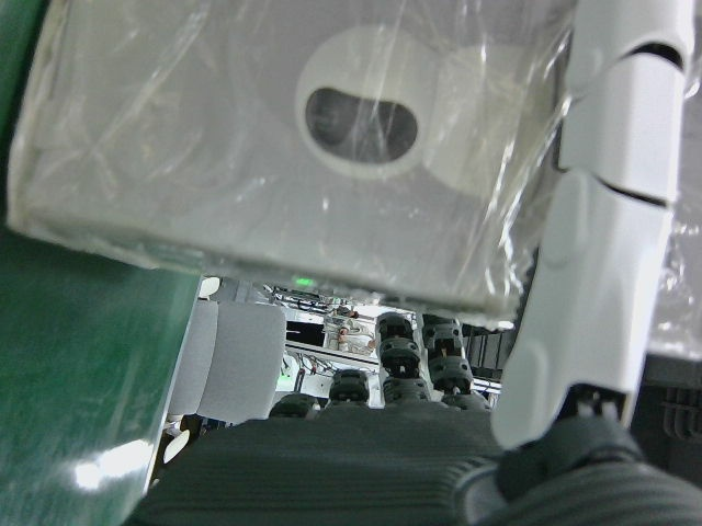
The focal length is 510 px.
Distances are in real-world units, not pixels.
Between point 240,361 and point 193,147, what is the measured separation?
1.787 meters

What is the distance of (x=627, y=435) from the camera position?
0.076m

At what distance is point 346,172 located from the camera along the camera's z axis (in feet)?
0.326

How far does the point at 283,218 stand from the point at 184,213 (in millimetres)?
19

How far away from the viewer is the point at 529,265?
0.088 meters

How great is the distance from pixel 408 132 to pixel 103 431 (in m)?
0.172

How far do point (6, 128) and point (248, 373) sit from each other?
179.9 cm

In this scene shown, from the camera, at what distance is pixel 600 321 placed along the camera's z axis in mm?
75

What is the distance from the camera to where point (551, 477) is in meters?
0.077

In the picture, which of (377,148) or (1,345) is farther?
(1,345)

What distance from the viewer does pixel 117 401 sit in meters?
0.205

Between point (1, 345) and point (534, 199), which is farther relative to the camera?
point (1, 345)

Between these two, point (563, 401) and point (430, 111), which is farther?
point (430, 111)

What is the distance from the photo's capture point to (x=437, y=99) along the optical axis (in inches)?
3.95

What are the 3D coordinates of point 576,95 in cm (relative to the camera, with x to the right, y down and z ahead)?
(3.6, -2.7, 8.1)

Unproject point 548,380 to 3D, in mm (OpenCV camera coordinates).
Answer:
(30, 18, 78)

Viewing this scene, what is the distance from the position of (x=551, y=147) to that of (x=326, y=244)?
0.043 meters

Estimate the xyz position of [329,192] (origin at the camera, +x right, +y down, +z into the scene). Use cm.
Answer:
(-0.4, -1.4, 9.7)

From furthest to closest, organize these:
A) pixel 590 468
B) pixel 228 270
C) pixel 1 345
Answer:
pixel 1 345
pixel 228 270
pixel 590 468

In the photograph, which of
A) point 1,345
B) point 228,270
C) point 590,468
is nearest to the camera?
point 590,468

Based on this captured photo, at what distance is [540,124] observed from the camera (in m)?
0.087

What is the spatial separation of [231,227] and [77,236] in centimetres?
3.0

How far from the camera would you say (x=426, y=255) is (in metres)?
0.090
